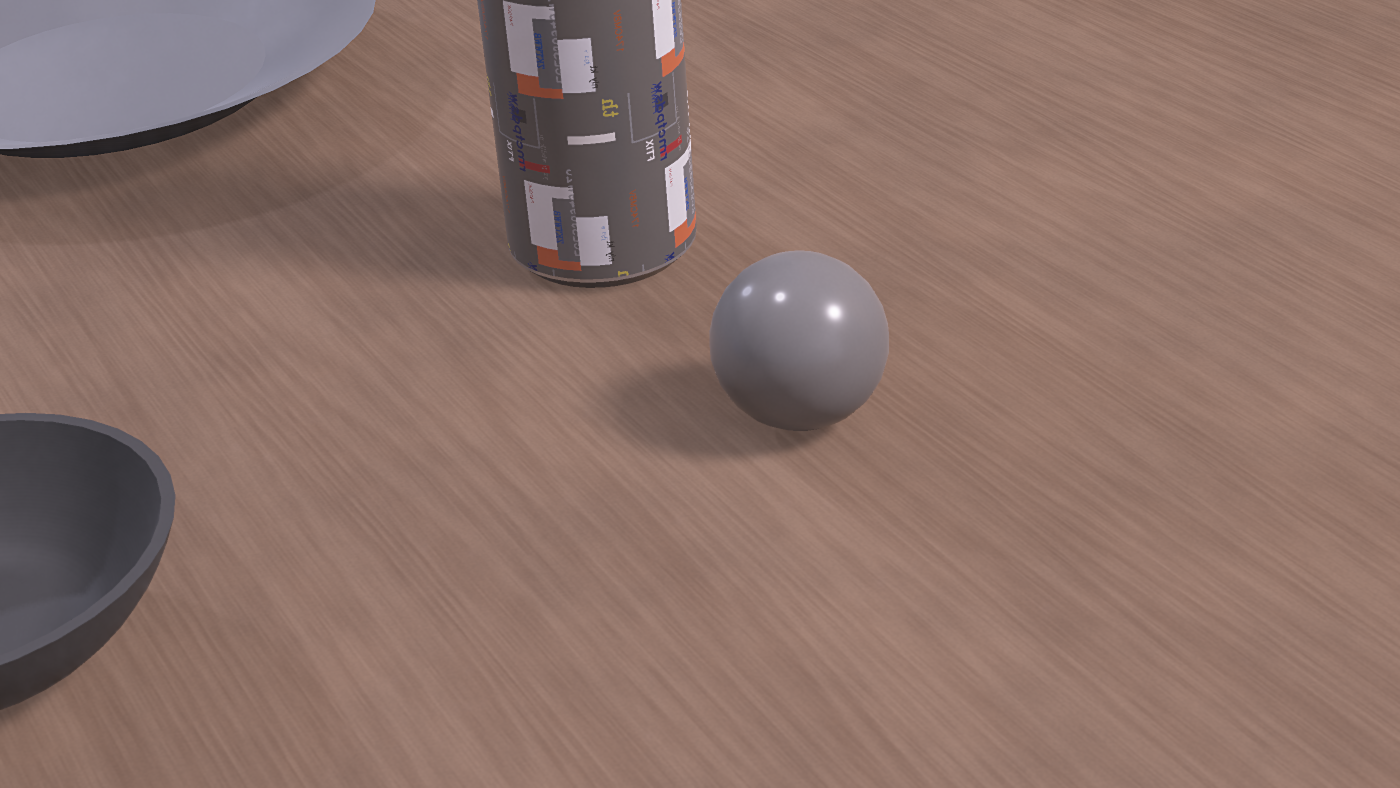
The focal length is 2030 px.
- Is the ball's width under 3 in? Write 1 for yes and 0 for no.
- 1
